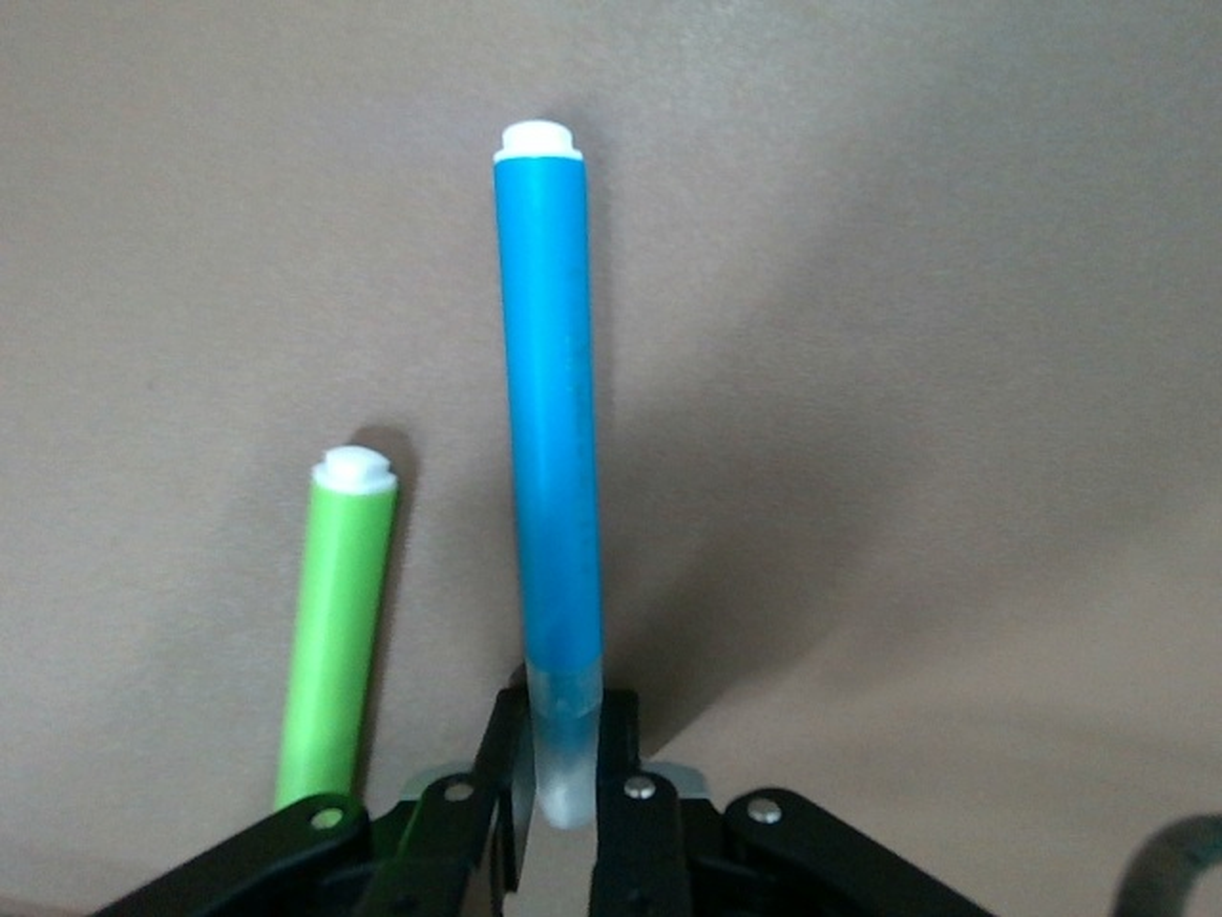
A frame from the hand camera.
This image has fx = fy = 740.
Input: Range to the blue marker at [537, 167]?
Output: Its depth is about 0.115m.
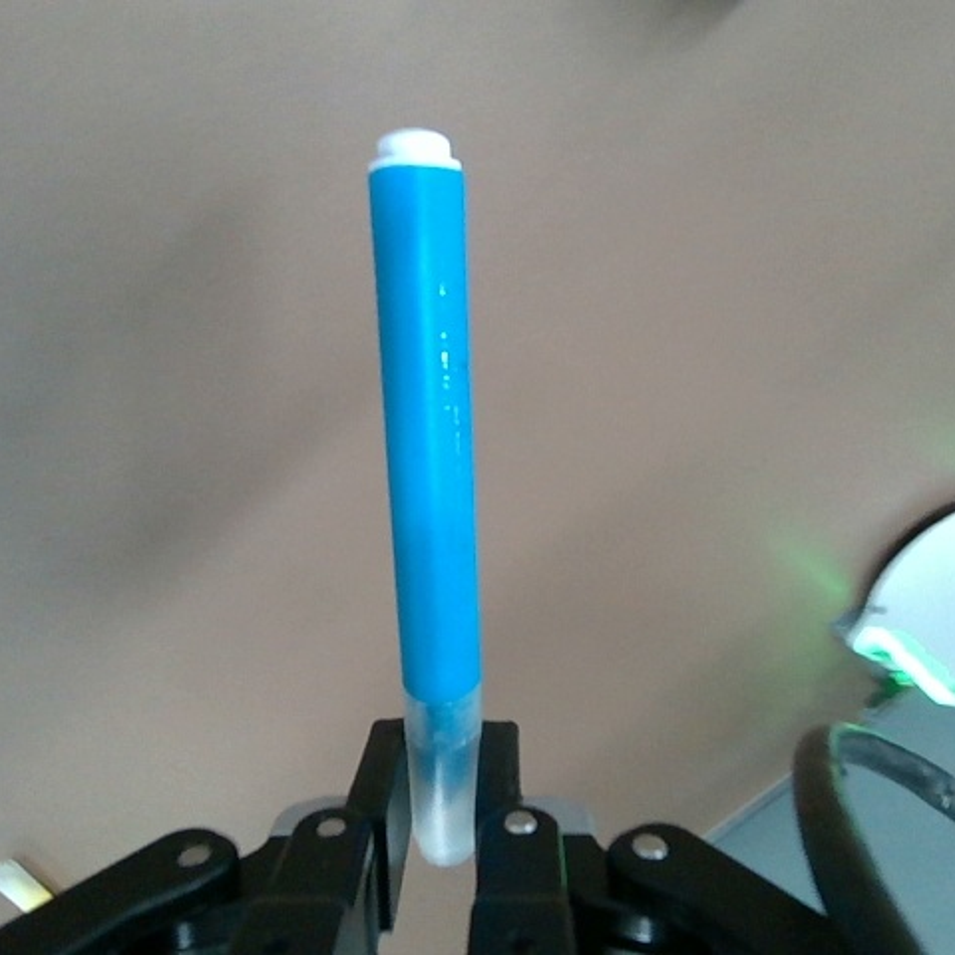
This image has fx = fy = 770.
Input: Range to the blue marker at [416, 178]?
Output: Its depth is about 0.115m.
